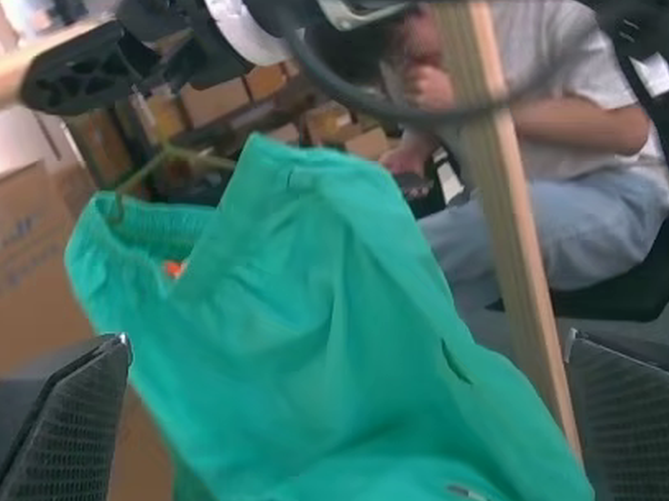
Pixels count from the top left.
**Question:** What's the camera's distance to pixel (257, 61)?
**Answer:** That's 26.9 centimeters.

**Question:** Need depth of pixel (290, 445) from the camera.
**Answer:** The camera is 43.7 centimeters from pixel (290, 445).

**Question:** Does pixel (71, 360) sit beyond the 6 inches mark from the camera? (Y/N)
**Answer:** N.

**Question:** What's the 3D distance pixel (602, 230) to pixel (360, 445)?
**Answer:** roughly 82.6 centimeters

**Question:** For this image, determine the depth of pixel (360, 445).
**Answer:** I'd estimate 41.6 centimeters.

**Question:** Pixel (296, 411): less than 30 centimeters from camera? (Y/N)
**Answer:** N.

